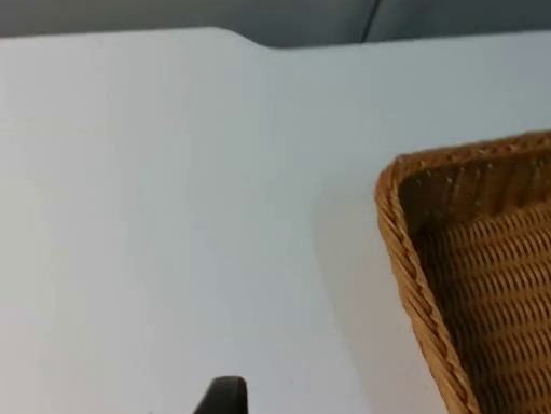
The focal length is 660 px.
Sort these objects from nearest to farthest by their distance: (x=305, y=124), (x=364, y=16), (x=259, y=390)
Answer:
(x=259, y=390) → (x=305, y=124) → (x=364, y=16)

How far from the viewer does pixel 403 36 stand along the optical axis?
69.0 cm

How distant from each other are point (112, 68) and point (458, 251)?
0.29 meters

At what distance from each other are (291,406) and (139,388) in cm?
9.1

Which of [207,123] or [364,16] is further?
[364,16]

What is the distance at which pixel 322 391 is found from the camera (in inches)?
15.77

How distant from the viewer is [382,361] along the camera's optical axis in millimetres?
414

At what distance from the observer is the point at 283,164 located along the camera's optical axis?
48.2cm

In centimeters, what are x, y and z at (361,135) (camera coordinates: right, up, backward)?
(6.6, 5.5, -50.7)

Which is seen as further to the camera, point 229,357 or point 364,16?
point 364,16

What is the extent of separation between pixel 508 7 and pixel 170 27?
0.34m

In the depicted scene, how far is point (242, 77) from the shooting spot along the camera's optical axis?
0.52 meters

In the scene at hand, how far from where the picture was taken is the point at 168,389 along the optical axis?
0.39 metres

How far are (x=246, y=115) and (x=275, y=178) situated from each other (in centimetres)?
5.8

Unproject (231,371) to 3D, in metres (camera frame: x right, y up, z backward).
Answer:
(-0.027, -0.100, -0.398)

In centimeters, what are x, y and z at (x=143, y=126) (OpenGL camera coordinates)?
(-9.5, 5.8, -48.0)

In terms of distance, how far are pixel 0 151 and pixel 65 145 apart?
1.63 inches

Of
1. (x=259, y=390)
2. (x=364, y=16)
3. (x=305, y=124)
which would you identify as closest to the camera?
(x=259, y=390)

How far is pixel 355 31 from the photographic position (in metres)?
0.67

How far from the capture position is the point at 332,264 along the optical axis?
445mm

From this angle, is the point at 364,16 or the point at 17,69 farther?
the point at 364,16

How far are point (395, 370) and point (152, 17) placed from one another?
1.211 feet

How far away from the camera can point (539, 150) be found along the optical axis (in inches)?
17.49
